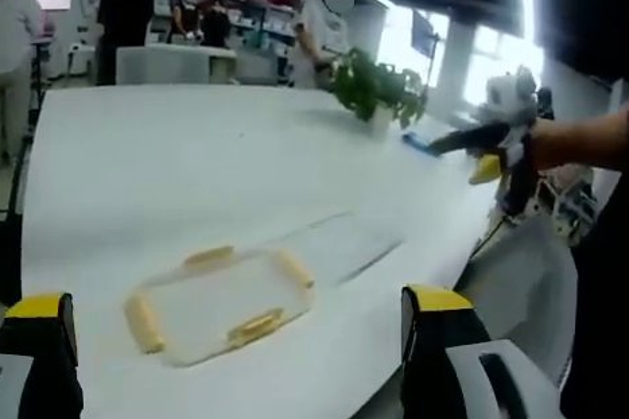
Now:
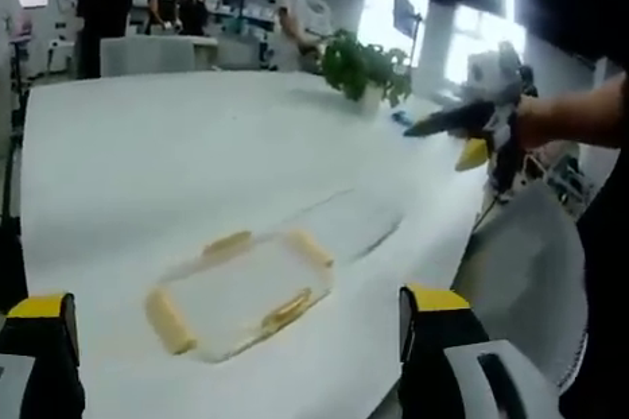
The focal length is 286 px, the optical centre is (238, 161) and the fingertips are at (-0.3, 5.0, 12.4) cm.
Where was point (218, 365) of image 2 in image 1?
[184, 370]
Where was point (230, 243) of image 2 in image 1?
[212, 256]
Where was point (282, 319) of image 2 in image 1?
[250, 334]
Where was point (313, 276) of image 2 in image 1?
[290, 296]
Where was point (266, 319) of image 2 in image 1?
[232, 333]
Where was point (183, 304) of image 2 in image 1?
[159, 310]
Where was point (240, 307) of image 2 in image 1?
[213, 319]
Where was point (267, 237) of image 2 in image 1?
[252, 254]
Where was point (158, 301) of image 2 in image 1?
[136, 305]
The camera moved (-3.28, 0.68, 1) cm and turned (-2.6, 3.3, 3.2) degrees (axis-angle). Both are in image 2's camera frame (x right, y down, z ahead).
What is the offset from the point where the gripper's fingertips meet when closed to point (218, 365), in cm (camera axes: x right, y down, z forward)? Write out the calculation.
In image 1: (184, 370)
Lens distortion: too large to triangulate
Depth by eye ≈ 19.7 cm
Right of the camera ≈ -1.7 cm
Down from the camera ≈ 17.4 cm
Offset = (right, down, depth) - fingertips = (-1.7, 17.4, 19.7) - (-0.3, 5.0, 12.4) = (-1.4, 12.4, 7.3) cm
Would closing now pinch that exact spot? no
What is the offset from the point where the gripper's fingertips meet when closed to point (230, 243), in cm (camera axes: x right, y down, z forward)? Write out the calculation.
In image 1: (212, 256)
Lens distortion: small
Without the rotation = (212, 256) rotated by (2.6, -3.3, -3.2) degrees = (201, 244)
Disparity in x = 201 - 230 = -29 px
Pixels from centre = 201 - 238 = -37 px
Depth = (focal length · move right - pixels from centre · move ahead) / disparity = (286 · (-3.28) - (-37) · 1) / (-29) = (-938.08 - (-37)) / (-29) = -901.08 / (-29) = 31.1 cm
Right of the camera ≈ -0.9 cm
Down from the camera ≈ 9.2 cm
Offset = (right, down, depth) - fingertips = (-0.9, 9.2, 31.1) - (-0.3, 5.0, 12.4) = (-0.6, 4.2, 18.7) cm
Would closing now pinch that exact spot? no
